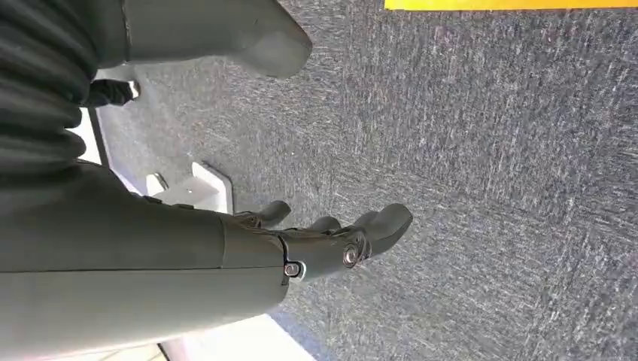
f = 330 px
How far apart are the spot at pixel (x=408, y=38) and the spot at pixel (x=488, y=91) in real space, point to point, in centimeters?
17.7 cm
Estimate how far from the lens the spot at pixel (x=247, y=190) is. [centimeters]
116.7 cm
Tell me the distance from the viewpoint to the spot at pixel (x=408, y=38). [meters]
0.599 m
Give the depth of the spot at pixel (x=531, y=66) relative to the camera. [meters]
0.474 m
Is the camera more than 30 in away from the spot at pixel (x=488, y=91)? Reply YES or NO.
NO
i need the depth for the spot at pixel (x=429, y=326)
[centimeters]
74.6 cm
